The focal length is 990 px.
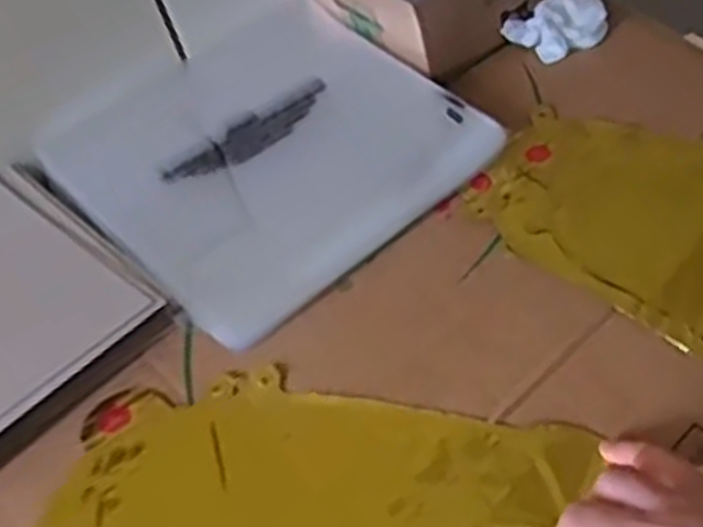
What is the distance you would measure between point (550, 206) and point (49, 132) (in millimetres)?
327

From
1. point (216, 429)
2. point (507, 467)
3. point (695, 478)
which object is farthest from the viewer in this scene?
point (216, 429)

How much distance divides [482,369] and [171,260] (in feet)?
0.628

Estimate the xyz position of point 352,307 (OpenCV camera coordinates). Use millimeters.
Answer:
(5, 24, 570)

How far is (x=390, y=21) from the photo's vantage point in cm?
65.6

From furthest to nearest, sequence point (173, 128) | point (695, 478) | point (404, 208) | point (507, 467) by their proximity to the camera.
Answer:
point (173, 128), point (404, 208), point (507, 467), point (695, 478)

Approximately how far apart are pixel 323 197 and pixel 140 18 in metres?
0.209

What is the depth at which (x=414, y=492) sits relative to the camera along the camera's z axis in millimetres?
484

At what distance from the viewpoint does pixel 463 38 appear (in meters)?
0.655

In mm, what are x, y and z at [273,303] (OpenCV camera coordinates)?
(-37, 21, 576)

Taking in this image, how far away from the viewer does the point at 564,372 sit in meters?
0.506

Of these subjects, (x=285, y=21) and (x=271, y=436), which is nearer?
(x=271, y=436)

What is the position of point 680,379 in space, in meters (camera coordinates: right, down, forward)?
(0.166, 0.060, 0.487)

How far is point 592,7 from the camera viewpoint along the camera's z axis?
2.219 ft

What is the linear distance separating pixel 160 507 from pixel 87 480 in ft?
0.139

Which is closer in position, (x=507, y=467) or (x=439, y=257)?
(x=507, y=467)

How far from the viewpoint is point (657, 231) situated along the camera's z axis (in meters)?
0.550

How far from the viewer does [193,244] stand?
610 mm

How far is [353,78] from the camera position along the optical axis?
2.205 feet

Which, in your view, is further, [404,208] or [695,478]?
[404,208]

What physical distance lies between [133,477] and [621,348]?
0.800ft

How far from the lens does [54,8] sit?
0.719 m

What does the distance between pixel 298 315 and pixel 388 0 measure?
21.5 centimetres
